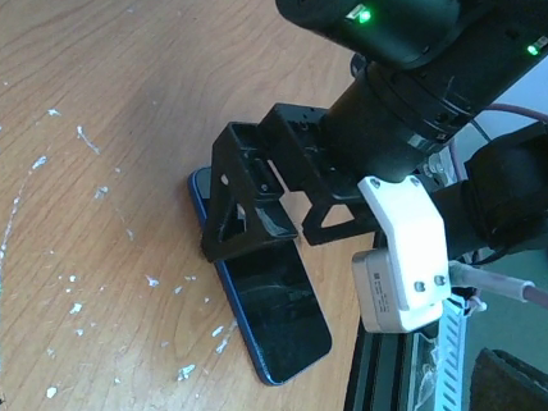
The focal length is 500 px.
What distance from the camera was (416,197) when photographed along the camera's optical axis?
273mm

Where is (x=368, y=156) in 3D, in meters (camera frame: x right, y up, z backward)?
(0.047, 0.025, -0.259)

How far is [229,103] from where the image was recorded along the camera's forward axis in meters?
0.388

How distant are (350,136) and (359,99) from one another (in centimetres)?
1.9

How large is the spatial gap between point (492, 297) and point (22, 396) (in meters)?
0.508

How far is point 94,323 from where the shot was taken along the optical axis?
0.248 metres

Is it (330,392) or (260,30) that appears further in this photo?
(260,30)

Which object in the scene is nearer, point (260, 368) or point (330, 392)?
point (260, 368)

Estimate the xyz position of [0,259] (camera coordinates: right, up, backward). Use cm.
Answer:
(-13.0, -2.6, -22.6)

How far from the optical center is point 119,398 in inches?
9.59

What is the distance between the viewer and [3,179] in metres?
0.241

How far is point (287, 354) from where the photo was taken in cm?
32.6

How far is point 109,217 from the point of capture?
0.909 feet

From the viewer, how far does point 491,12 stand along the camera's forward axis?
0.205m

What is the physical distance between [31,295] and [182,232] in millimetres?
103

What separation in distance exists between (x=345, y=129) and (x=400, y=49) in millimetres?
64

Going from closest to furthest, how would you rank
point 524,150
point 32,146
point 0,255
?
point 0,255 < point 32,146 < point 524,150

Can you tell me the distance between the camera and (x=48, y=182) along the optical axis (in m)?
0.258

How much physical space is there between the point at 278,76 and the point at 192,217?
18.7 centimetres

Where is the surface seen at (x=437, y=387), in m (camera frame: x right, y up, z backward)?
(0.135, -0.151, -0.432)

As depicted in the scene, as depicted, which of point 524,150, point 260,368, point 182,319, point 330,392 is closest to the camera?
point 182,319

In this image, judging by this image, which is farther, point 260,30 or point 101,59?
point 260,30

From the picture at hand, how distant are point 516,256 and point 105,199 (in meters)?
0.564
